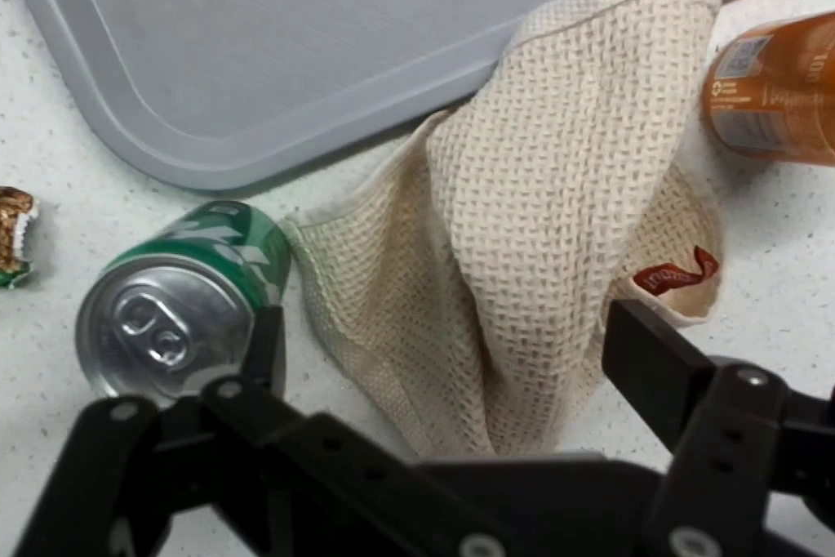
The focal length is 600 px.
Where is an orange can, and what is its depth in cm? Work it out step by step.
Pixel: (786, 95)
Edges: (775, 23), (775, 161)
Size in the image = 161 - 23 = 138 px
Actual size ≈ 5.3 cm
Depth = focal length × actual size / size in the image = 600 × 5.3 / 138 = 23.0 cm
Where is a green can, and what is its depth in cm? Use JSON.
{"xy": [179, 296], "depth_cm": 17.1}
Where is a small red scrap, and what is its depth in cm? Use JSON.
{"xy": [677, 275], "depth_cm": 23.4}
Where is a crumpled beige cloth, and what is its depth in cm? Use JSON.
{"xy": [539, 176], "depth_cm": 19.8}
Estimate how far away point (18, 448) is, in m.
0.30
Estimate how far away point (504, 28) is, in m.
0.25
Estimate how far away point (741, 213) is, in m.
0.27
